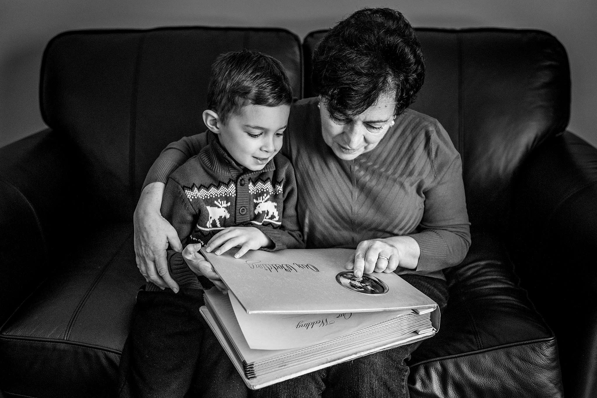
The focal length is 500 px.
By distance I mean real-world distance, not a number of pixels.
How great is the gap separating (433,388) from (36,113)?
195 cm

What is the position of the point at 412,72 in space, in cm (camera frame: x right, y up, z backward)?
(24, 27, -106)

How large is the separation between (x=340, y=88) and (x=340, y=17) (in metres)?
1.03

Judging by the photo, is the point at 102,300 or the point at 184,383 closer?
the point at 184,383

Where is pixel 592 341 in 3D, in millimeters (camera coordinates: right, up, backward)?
(640, -311, -1091)

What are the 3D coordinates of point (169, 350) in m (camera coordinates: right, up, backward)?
(-0.29, -0.34, -1.11)

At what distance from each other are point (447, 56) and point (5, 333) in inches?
57.6

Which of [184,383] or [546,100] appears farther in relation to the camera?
[546,100]

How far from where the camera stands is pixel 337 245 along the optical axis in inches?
52.0

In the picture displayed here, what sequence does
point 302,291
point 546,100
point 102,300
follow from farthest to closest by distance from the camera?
point 546,100, point 102,300, point 302,291

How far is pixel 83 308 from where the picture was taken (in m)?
1.26

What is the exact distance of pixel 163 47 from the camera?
1651 millimetres

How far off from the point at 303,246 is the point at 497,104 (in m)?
0.78

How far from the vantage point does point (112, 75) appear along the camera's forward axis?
64.7 inches

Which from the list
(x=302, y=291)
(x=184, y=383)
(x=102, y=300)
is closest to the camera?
(x=302, y=291)

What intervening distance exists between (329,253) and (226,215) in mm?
279

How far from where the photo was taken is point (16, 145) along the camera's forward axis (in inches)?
61.0

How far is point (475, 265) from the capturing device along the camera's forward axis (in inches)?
56.8

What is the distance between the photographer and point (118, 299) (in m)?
1.30

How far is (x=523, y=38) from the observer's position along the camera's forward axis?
5.23 ft

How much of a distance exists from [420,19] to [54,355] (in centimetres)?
168

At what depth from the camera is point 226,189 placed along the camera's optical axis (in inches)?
48.5

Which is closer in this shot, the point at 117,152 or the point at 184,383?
the point at 184,383
